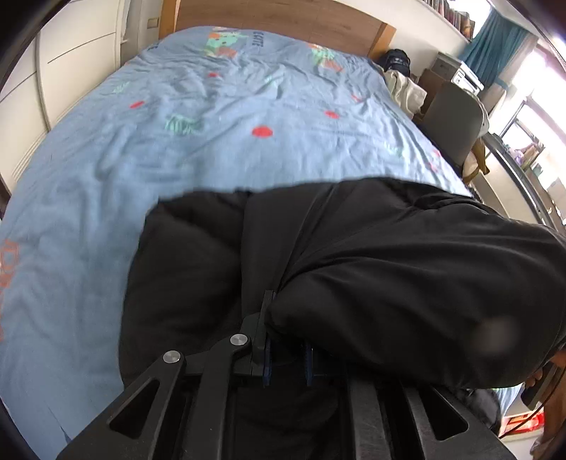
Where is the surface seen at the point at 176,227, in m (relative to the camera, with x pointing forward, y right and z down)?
(0.177, -0.100, -0.010)

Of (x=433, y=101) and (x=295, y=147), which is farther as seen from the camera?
(x=433, y=101)

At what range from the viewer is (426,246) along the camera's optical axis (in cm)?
7.6

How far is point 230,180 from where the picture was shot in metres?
0.306

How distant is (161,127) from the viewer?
0.344 m

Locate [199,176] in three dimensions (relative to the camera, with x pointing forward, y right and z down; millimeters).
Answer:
(299, -133, -94)

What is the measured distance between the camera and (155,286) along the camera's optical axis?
5.51 inches

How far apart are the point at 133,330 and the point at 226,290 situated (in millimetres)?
81

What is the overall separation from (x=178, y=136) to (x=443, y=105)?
1.506 metres

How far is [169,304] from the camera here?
0.437ft

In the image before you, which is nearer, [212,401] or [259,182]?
[212,401]

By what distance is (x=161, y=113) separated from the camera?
372 mm

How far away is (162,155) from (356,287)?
1.214 feet

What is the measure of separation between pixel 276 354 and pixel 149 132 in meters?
0.448

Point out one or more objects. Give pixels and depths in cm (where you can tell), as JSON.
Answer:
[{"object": "large black padded jacket", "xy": [371, 269], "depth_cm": 7.7}, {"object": "grey chair", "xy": [456, 117]}, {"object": "bed", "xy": [212, 149], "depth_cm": 33.5}]

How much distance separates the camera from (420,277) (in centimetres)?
6.5

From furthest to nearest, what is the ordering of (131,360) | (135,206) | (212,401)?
(135,206)
(131,360)
(212,401)

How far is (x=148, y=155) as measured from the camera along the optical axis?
29.9 cm
